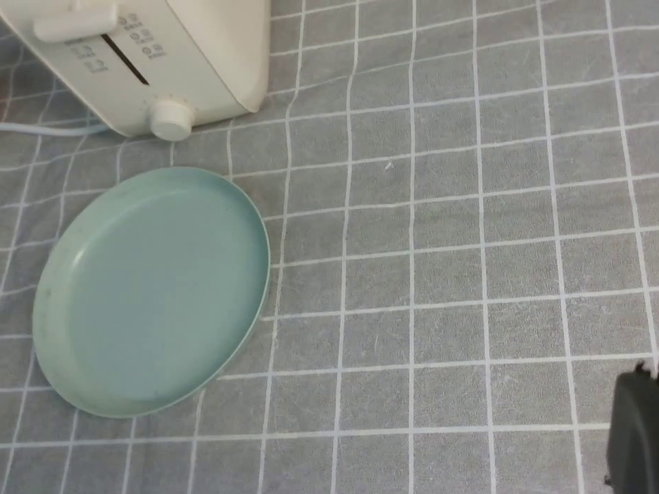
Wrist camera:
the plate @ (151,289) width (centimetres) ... 19.2
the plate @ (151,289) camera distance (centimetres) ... 48.0
